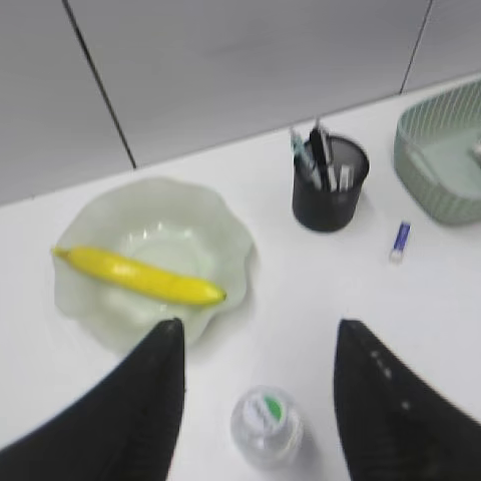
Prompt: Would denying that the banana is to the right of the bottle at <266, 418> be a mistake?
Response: No

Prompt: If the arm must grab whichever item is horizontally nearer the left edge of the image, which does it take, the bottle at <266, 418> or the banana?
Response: The banana

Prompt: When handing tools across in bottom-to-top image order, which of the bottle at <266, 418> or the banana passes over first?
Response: The bottle

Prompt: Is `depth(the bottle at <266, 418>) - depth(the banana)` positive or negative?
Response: Negative

